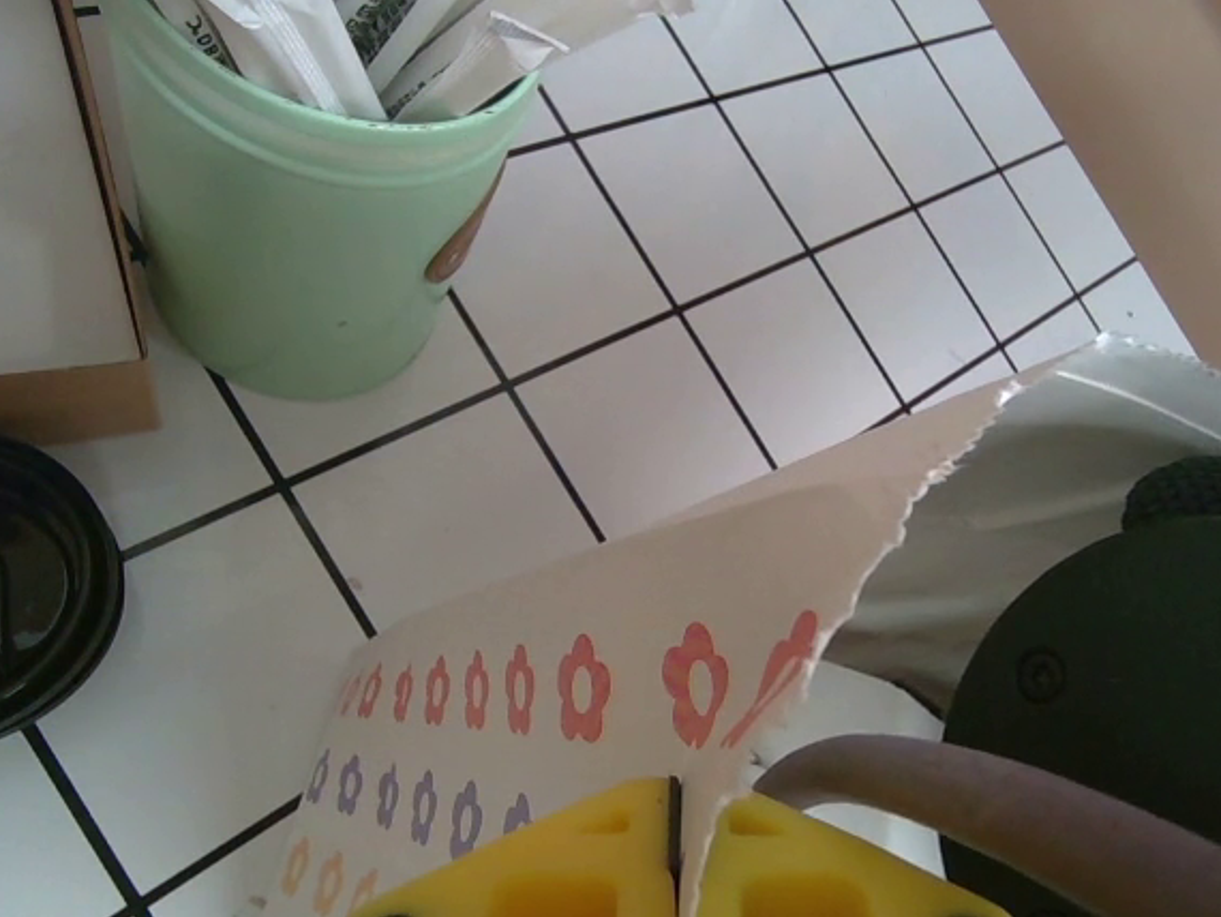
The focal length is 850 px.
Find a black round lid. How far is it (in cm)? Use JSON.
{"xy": [56, 583], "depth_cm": 25.2}
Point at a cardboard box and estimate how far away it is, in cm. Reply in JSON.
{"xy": [46, 397], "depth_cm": 24.6}
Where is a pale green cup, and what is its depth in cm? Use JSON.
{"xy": [294, 221], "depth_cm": 21.9}
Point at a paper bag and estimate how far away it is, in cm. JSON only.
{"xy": [641, 658], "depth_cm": 11.2}
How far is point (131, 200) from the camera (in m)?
0.301
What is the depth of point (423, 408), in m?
0.340
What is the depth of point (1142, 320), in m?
0.595
